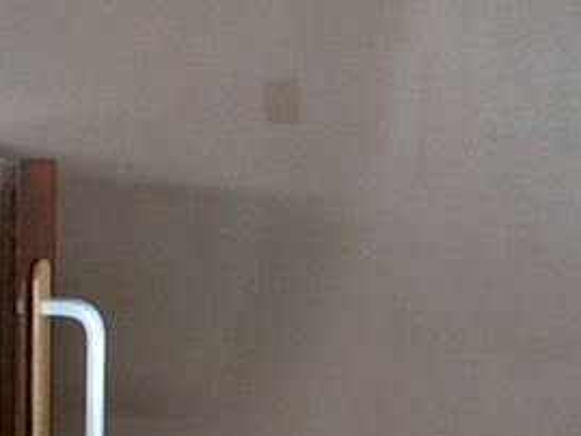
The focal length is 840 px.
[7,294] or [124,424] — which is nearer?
[7,294]

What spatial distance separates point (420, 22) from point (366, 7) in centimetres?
3.7

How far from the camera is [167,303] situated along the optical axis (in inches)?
22.79

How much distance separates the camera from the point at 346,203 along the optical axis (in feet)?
1.897

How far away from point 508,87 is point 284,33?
15.5 centimetres

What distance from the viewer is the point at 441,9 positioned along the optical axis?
571 millimetres

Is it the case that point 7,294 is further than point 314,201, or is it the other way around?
point 314,201

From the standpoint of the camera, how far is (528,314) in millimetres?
588

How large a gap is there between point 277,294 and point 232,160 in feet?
0.319

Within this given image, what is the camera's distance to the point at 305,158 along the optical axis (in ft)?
1.886

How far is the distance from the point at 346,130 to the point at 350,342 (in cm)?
14.6

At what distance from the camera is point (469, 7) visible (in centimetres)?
57.1

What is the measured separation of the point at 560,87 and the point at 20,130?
0.366 meters

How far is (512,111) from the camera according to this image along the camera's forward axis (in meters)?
0.577

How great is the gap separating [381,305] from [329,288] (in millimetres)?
38

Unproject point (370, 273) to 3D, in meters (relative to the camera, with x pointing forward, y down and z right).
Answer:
(0.582, 0.039, 0.054)

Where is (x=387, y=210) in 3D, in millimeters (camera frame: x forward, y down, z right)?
(579, -5, 66)

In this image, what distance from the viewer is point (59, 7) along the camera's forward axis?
1.842ft

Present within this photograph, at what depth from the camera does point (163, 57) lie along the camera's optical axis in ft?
1.858

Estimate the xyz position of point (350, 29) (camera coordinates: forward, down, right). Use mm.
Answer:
(569, -125, 39)
